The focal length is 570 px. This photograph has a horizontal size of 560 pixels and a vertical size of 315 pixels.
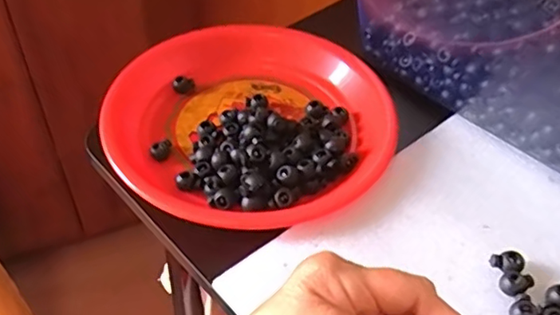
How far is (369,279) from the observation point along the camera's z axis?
0.965 ft

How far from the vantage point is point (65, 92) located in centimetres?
99.3

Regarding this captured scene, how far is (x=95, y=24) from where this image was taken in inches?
36.22

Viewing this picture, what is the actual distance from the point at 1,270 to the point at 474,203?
0.725 m

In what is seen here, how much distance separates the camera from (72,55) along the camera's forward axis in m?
0.944

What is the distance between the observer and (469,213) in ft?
1.378

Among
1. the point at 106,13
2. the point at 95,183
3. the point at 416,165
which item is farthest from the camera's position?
the point at 95,183

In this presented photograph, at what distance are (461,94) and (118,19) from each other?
2.092 feet

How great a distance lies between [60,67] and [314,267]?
2.599ft

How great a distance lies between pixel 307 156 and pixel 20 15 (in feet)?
2.127

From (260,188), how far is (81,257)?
90.5cm

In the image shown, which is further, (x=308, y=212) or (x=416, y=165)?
(x=416, y=165)

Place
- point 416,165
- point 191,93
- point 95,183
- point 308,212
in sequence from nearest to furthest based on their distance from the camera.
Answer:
1. point 308,212
2. point 416,165
3. point 191,93
4. point 95,183

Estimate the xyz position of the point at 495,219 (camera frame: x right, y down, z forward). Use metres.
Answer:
(0.149, 0.044, 0.417)

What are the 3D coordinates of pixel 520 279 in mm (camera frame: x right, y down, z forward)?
(151, 78, 378)

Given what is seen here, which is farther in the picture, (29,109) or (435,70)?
(29,109)

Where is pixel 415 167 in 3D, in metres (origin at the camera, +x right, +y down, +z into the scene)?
(0.102, 0.008, 0.449)

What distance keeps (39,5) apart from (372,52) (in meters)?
0.579

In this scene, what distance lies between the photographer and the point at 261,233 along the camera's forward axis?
0.393 metres

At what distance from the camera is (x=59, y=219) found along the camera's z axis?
1149 mm

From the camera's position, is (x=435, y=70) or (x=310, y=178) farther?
(x=435, y=70)

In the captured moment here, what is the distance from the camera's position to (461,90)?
0.478 m

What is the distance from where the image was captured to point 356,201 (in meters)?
0.417
